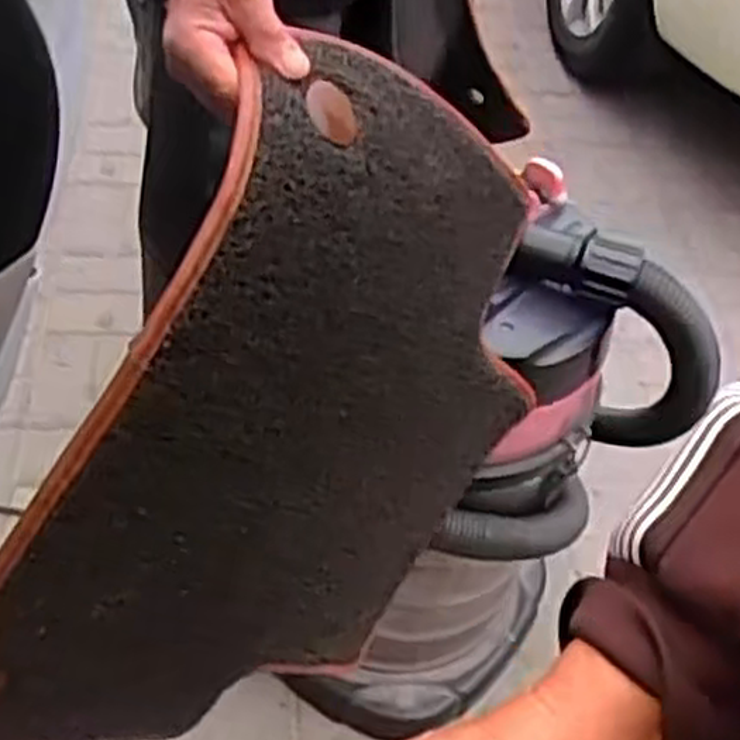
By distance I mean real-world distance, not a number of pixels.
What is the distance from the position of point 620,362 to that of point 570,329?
30.96 inches

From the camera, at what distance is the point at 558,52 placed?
88.48 inches

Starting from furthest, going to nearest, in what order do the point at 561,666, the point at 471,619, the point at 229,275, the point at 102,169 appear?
the point at 102,169 → the point at 471,619 → the point at 229,275 → the point at 561,666

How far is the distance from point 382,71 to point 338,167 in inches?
3.17

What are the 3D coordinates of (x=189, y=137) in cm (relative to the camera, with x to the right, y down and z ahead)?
(-17.4, -22.5, 99.6)

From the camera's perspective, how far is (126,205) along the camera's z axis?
1824mm

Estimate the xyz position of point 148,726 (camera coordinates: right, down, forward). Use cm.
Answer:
(-15.4, 24.8, 72.6)

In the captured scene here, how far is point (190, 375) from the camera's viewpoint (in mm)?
562

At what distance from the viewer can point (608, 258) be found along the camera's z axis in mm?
920

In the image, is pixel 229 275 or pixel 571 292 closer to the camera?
pixel 229 275

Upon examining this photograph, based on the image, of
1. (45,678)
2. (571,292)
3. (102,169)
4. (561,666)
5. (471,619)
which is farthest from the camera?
(102,169)

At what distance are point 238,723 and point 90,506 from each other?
75.8 centimetres

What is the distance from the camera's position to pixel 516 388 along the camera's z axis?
889mm

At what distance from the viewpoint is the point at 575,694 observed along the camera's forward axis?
32.7 cm

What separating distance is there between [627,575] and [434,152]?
0.39 m

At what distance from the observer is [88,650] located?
0.64 meters

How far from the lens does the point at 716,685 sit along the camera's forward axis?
31.9 cm

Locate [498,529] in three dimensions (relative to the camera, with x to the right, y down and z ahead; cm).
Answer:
(12.5, 15.6, 102.4)

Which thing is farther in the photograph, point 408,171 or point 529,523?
point 529,523

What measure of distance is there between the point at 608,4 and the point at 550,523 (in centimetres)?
143.5

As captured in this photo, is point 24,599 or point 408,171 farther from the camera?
point 408,171

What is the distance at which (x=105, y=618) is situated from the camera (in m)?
0.63

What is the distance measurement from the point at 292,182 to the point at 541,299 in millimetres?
450
